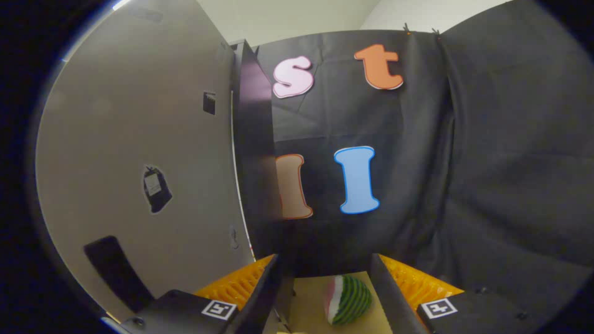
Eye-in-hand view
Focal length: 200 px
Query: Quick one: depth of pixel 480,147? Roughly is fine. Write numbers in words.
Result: Five hundred nine millimetres.
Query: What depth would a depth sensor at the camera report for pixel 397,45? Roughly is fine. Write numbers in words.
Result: Six hundred eighty-six millimetres.
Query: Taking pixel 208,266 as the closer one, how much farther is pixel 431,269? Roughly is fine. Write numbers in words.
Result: Five hundred thirty-three millimetres.
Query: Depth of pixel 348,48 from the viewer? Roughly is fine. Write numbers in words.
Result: Seven hundred forty-nine millimetres.
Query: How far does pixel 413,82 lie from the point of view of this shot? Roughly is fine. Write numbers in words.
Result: Six hundred eighty-one millimetres.
